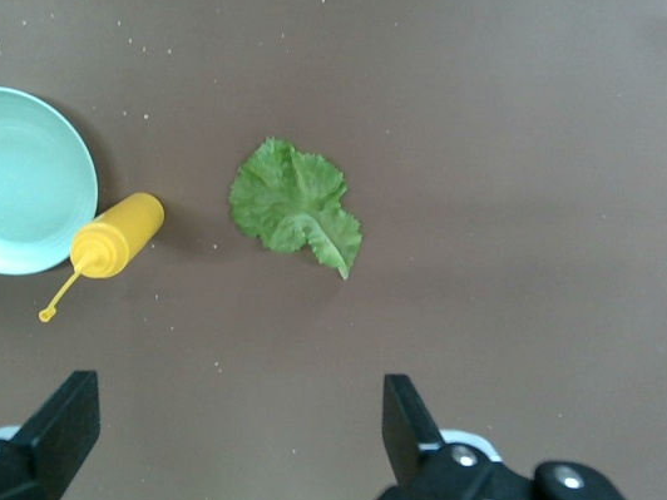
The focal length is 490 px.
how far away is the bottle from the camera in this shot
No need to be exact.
38 cm
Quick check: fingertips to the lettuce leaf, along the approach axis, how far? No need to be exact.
36 cm
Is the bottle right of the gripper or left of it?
left
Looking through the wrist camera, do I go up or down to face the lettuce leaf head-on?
up
